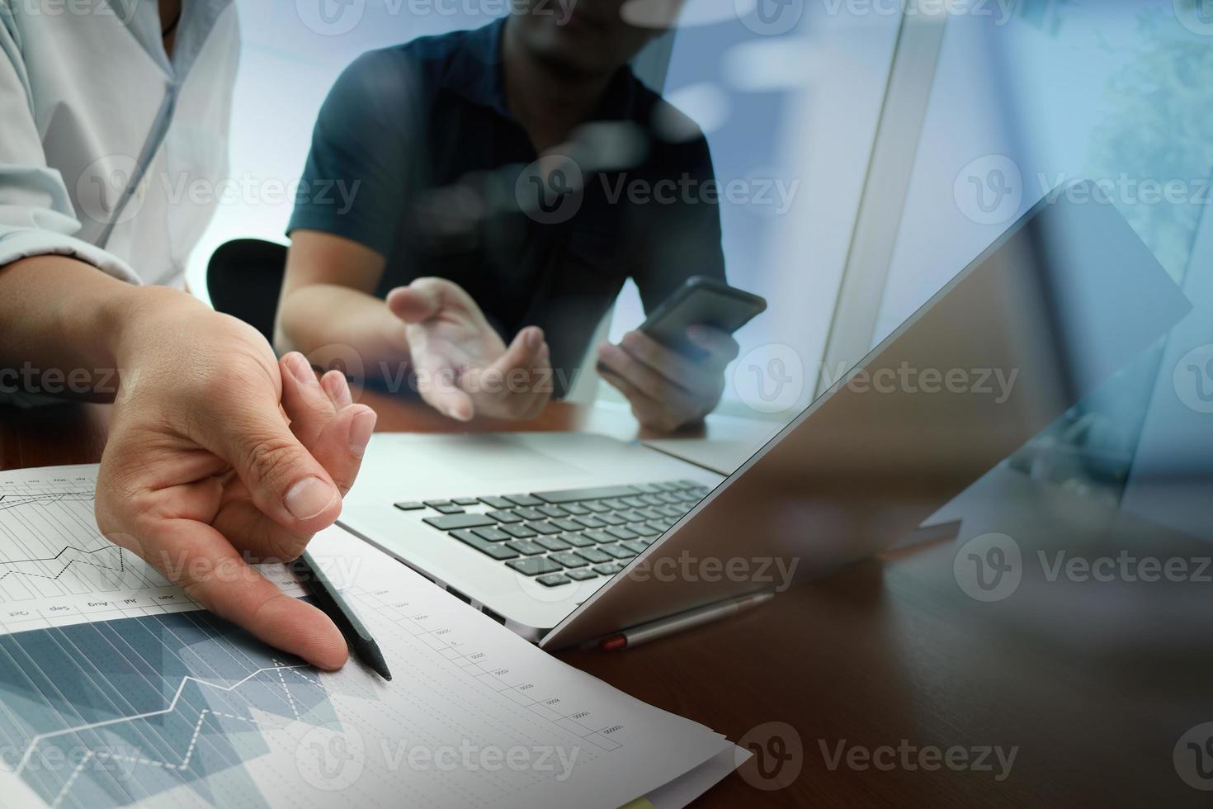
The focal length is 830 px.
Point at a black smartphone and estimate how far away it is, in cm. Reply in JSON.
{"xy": [701, 312], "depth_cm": 72.8}
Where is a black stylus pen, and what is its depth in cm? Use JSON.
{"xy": [340, 612], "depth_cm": 30.5}
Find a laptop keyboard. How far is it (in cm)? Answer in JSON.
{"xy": [564, 527], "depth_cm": 43.5}
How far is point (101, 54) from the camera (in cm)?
68.3
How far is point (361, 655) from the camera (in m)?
0.294
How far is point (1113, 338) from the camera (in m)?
0.443
